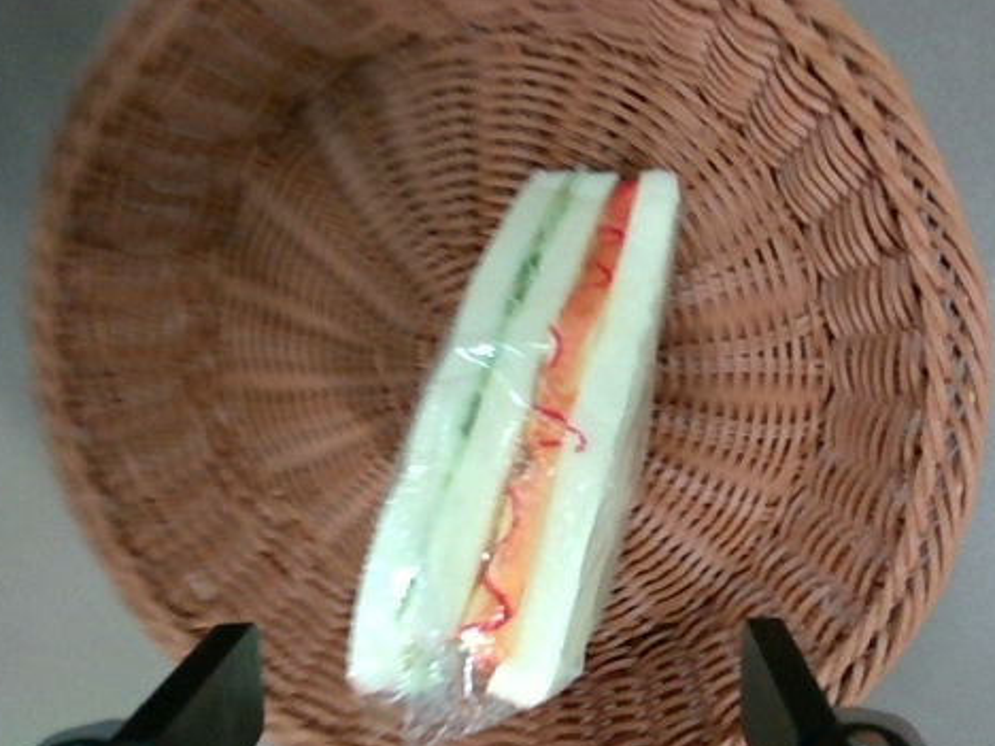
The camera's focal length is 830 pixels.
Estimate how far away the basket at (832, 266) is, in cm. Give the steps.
Real span ≈ 28.3 cm
Edge pixels: (126, 18), (898, 655)
Span in pixels = √((898 − 126)² + (655 − 18)²) = 1001 px
Depth = focal length × real span ÷ span in pixels = 830 × 28.3 ÷ 1001 = 23.5 cm
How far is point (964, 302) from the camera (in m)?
0.210
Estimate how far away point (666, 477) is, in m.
0.279
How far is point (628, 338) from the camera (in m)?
0.206
